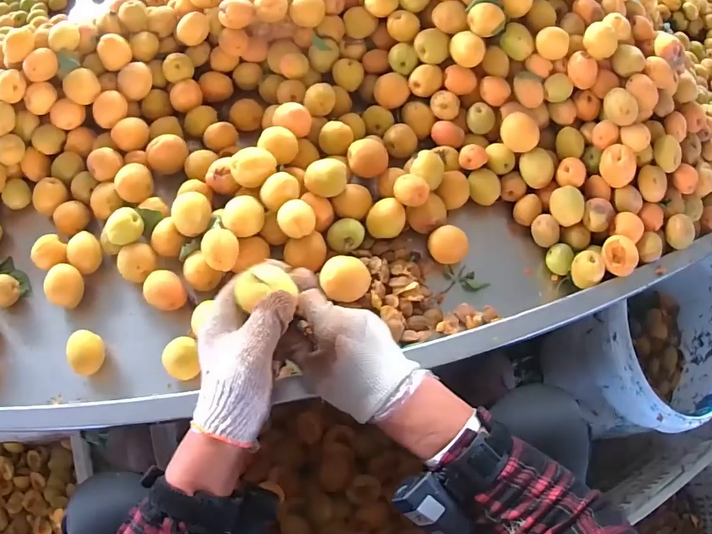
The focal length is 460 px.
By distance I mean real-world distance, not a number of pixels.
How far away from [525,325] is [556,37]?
14.52 inches

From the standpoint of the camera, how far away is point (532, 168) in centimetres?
55.3

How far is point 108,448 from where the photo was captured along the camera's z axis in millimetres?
792

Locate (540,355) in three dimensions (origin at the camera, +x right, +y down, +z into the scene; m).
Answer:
(0.418, 0.203, 0.968)

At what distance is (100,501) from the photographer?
13.65 inches

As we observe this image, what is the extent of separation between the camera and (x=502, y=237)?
23.22 inches

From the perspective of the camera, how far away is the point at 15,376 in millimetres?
455

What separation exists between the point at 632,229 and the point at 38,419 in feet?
2.370

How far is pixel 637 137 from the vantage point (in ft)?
1.635

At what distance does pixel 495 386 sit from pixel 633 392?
1.085 ft

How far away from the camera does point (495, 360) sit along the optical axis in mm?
877

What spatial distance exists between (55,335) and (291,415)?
0.394m

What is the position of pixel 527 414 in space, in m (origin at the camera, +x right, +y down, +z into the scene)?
(0.175, 0.148, 0.424)

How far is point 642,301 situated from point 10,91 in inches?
45.81

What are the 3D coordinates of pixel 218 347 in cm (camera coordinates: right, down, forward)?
(-10.1, 6.2, 33.3)

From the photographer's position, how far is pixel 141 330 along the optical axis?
520 mm

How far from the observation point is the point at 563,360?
2.688 feet

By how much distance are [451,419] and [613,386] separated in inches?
16.42
